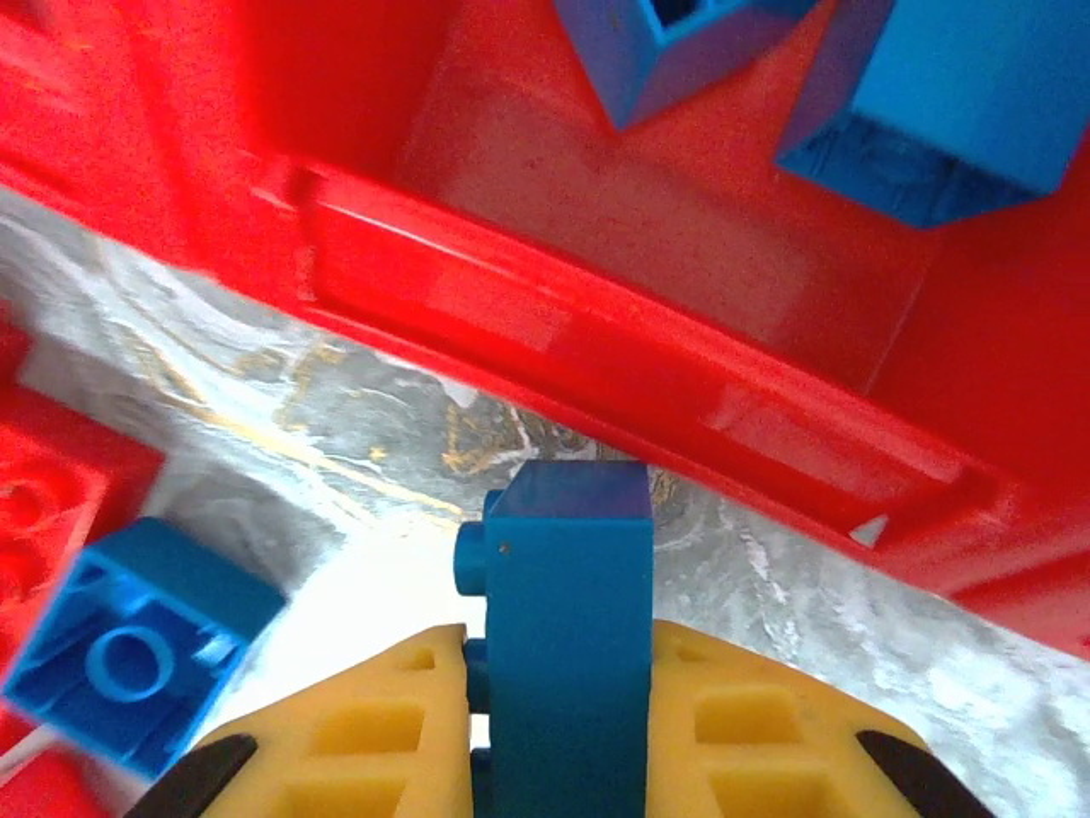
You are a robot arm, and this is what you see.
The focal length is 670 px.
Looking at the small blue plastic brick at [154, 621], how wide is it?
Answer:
3.0 cm
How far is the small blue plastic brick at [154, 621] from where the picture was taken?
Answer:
11.4 cm
